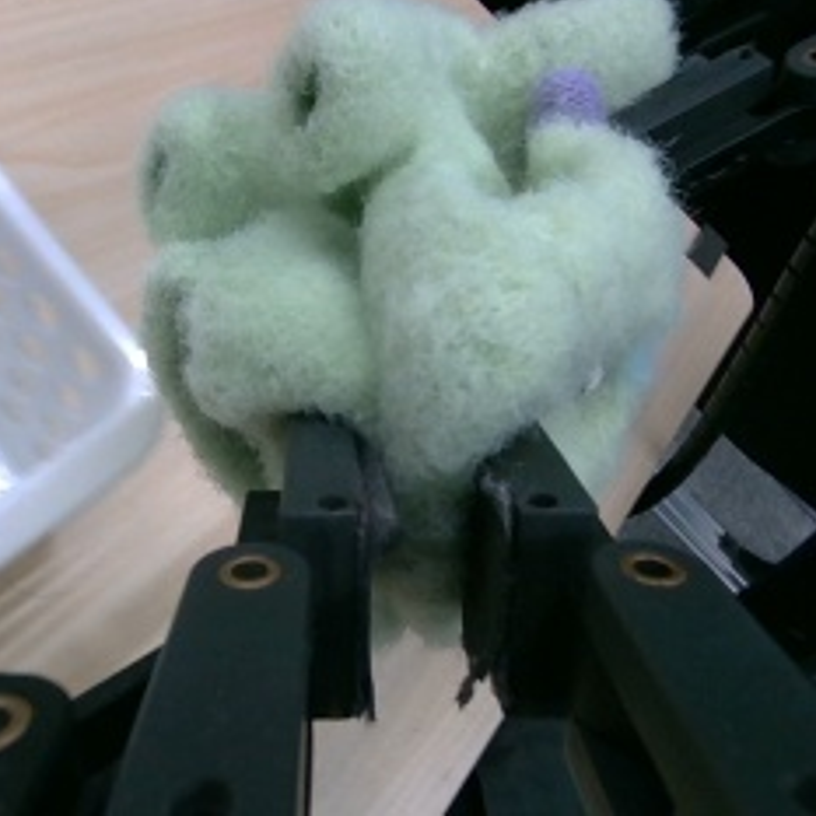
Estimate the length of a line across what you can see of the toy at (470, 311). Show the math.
Actual size ≈ 6.8 cm
Edges: (144, 324), (676, 304)
Size in the image = √((676 − 144)² + (324 − 304)²) = 532 px
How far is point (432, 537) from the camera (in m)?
0.09
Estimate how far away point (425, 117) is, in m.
0.09
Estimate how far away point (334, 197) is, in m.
0.10
